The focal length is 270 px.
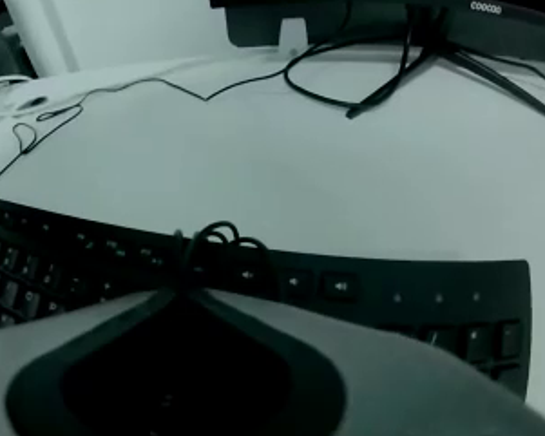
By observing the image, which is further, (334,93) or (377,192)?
(334,93)

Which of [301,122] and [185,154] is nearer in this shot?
[185,154]

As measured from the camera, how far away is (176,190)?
219mm

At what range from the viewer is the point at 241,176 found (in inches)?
9.11

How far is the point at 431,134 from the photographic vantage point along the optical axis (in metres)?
0.272

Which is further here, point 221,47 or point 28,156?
point 221,47

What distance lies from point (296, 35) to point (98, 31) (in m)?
0.395

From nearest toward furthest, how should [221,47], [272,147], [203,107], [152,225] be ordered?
[152,225], [272,147], [203,107], [221,47]

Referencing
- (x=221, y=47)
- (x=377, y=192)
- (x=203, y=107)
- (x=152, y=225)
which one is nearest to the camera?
(x=152, y=225)

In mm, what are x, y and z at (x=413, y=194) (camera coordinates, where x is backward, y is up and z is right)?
(-227, 15, 116)

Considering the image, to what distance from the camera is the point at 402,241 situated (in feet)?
0.665

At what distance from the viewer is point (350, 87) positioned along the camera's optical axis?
31.9cm

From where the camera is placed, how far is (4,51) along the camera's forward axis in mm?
297

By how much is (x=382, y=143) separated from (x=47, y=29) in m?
0.636

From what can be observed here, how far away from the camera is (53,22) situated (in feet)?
1.108

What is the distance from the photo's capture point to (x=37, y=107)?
301 millimetres

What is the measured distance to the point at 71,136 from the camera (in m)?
0.257

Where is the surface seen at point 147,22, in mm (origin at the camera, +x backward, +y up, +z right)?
(-388, 366, -216)

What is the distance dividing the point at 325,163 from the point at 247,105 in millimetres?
118

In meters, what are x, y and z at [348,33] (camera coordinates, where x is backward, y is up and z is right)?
(-0.344, 0.250, 0.124)

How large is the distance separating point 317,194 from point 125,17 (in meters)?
0.486

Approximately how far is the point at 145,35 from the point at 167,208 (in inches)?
16.69

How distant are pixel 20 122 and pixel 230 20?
36.3 centimetres
